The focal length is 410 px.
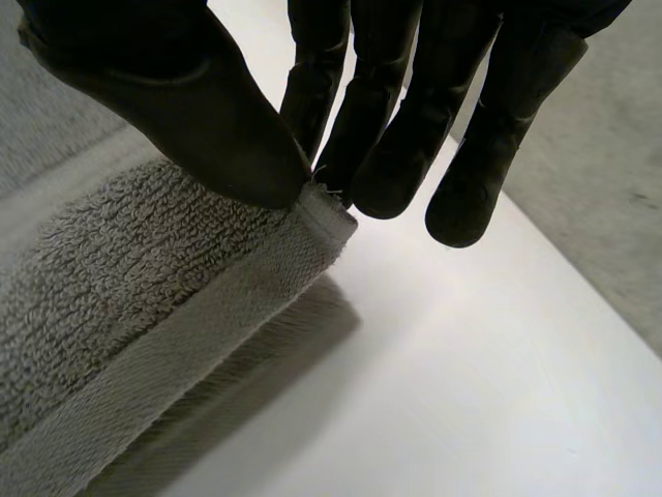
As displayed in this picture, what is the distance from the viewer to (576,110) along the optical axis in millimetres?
482

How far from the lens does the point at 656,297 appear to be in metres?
0.480

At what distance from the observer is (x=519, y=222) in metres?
0.513

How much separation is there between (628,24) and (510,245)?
0.265 metres

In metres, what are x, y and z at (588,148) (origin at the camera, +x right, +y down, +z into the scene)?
(0.312, -0.116, 0.484)

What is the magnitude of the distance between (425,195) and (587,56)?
26.0 centimetres

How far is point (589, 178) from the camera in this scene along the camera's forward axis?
1.613ft

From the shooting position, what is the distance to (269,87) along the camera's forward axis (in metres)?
0.430

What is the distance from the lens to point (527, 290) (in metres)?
0.412

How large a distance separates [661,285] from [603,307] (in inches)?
2.70

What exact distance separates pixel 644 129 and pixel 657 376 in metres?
0.275

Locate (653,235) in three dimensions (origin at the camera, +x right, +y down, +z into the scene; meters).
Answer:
(0.376, -0.011, 0.466)

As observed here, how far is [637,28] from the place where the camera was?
0.429 metres

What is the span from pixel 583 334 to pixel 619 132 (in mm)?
237

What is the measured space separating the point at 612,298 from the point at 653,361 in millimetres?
81

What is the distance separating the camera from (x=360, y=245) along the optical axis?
31.9cm

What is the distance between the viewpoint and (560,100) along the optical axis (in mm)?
490

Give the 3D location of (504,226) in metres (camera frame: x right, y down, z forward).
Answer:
(0.210, -0.022, 0.482)
